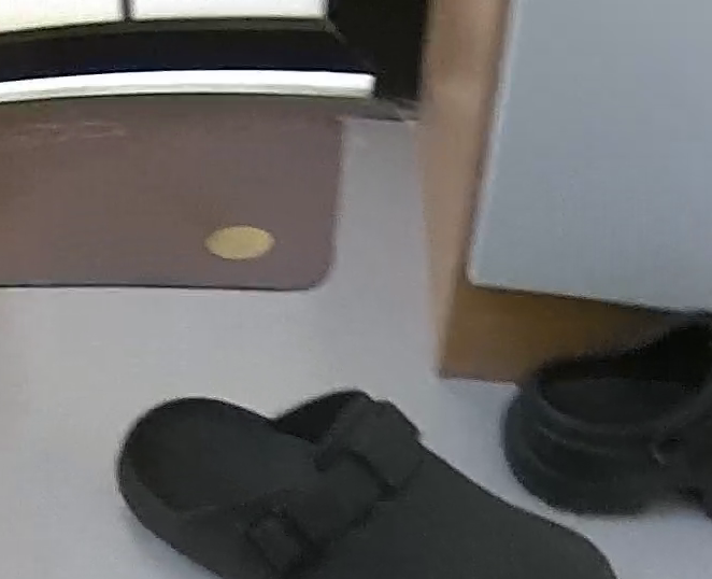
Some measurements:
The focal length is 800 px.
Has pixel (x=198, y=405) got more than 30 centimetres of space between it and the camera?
Yep.

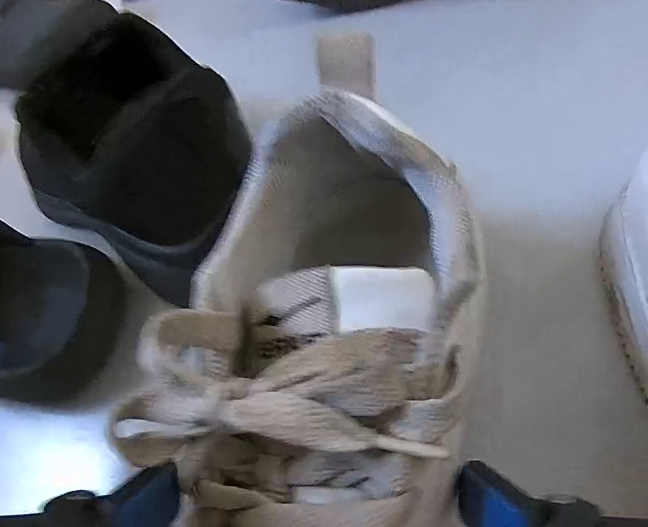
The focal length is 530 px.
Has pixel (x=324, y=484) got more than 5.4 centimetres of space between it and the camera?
Yep.

